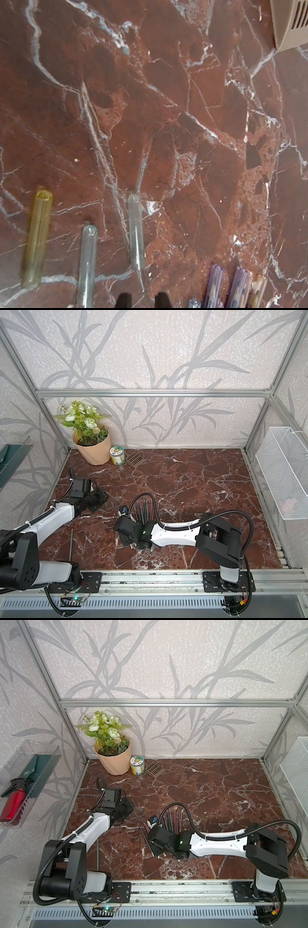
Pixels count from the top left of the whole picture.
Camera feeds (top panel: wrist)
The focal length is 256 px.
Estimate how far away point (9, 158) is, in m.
0.130
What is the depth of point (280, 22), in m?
0.249
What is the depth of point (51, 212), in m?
0.140
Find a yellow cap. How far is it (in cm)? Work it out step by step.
Pixel: (37, 238)
Edges: (28, 289), (45, 189)
Apparent size = sqrt((45 - 28)**2 + (289 - 189)**2) = 101 px
Actual size ~ 5.2 cm
Depth = focal length * actual size / apparent size = 256 * 5.2 / 101 = 13.2 cm
